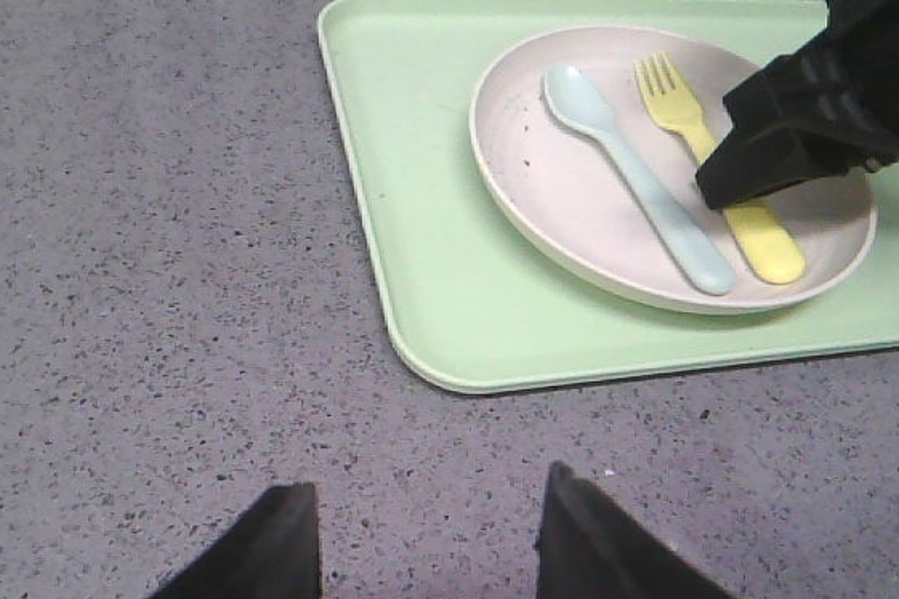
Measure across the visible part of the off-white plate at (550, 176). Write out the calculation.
Real size ≈ 19.3 cm
Edge pixels: (470, 115), (874, 230)
Size in pixels = √((874 - 470)² + (230 - 115)²) = 420 px
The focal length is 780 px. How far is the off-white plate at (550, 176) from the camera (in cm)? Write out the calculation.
Depth = focal length × real size / size in pixels = 780 × 19.3 / 420 = 35.8 cm
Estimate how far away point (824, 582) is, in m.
0.290
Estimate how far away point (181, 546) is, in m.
0.263
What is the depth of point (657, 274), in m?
0.359
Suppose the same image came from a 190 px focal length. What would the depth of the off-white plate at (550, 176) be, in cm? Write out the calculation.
Depth = focal length × real size / size in pixels = 190 × 19.3 / 420 = 8.7 cm
